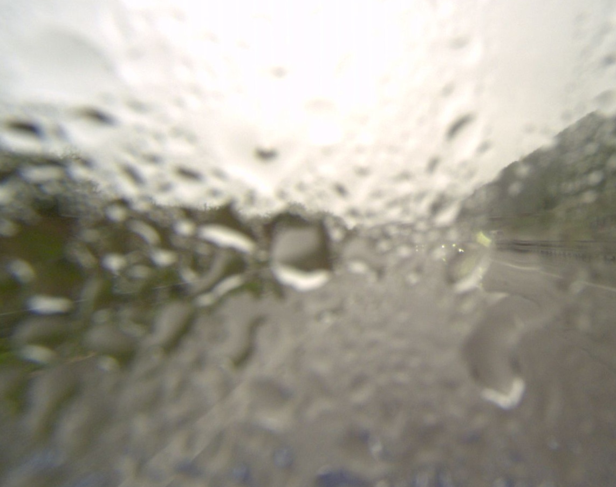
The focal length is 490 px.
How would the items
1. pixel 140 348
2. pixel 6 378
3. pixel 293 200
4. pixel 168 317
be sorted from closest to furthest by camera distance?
pixel 6 378 < pixel 140 348 < pixel 168 317 < pixel 293 200

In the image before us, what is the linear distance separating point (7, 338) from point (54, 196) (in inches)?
566

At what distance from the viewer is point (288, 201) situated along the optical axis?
52393 mm

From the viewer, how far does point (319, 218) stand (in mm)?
54678

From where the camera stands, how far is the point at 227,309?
1341cm

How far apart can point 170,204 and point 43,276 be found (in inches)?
781

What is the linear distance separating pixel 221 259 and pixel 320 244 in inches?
1043

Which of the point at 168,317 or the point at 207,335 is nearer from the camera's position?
the point at 207,335

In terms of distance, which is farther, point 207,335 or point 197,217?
point 197,217

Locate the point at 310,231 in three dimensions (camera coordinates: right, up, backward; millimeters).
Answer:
(924, 1271, -53932)

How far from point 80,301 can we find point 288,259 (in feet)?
70.0

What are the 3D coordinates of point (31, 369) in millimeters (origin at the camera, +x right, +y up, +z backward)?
(-3704, -1770, -7830)

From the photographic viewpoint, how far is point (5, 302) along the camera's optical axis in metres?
12.8

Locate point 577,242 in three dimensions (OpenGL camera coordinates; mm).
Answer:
(18085, 68, -29768)

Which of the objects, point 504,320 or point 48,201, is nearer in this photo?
point 504,320

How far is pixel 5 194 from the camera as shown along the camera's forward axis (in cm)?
1869

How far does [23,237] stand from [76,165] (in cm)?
589

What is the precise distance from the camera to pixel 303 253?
4096cm

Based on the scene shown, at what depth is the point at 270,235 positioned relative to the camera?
1589 inches

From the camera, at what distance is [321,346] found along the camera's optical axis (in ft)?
26.1

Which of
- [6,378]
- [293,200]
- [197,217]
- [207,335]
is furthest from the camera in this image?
[293,200]

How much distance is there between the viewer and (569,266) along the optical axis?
11762 mm

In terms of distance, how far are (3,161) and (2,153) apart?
716mm
